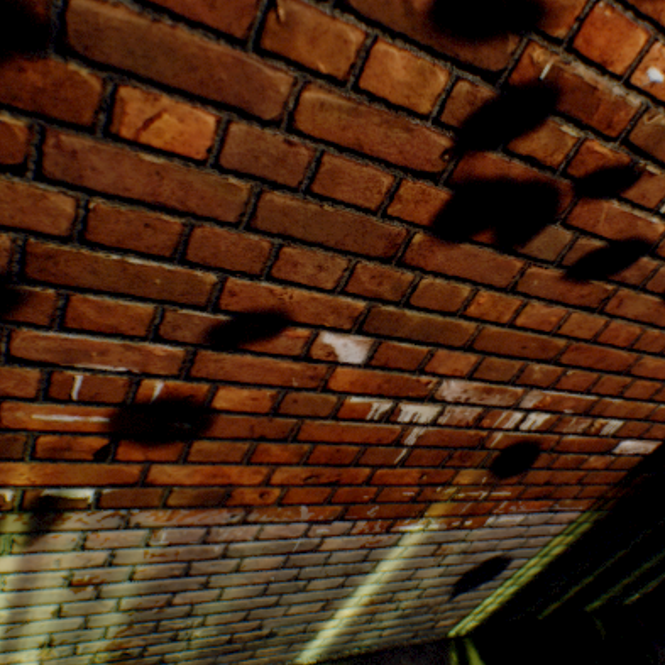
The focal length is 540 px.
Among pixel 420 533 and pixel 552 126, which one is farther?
pixel 420 533

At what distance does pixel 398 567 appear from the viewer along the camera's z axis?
7.30ft

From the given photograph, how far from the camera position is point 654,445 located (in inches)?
79.4

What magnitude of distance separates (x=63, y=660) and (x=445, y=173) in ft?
6.76

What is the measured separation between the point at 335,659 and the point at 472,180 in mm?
2538

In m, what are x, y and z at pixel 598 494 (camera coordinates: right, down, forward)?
(1.11, 0.67, 2.22)

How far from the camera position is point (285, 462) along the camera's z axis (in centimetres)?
152

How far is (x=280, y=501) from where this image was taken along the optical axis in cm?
165

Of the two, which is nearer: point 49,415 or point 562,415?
point 49,415

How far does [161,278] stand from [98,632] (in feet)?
4.88

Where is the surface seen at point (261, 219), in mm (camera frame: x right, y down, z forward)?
(-120, -202, 955)

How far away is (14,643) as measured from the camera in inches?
74.0

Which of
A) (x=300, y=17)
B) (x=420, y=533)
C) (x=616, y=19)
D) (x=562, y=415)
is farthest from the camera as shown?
(x=420, y=533)

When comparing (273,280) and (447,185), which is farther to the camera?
(273,280)

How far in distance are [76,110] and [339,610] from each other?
86.4 inches

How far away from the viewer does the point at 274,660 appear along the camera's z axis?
2612mm

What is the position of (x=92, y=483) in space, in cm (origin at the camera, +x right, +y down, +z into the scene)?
(-55, 34, 139)

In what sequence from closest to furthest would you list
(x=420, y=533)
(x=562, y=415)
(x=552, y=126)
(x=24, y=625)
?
(x=552, y=126) < (x=562, y=415) < (x=24, y=625) < (x=420, y=533)

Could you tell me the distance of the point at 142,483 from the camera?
4.71 ft

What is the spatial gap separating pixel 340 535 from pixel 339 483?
13.4 inches

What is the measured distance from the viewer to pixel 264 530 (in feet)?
5.75

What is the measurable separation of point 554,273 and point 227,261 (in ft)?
2.41

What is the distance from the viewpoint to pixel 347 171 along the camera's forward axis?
918 mm
